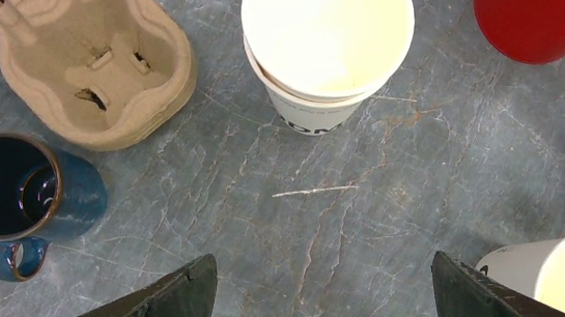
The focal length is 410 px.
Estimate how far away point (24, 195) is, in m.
0.284
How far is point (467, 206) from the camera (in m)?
0.341
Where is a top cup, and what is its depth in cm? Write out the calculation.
Pixel: (328, 26)
Endpoints: (244, 31), (413, 31)
Span in the image = 413 − 244 = 169 px
True span ≈ 8.6 cm
Distance = focal length × true span ÷ span in the image = 410 × 8.6 ÷ 169 = 20.9 cm
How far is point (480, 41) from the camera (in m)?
0.353
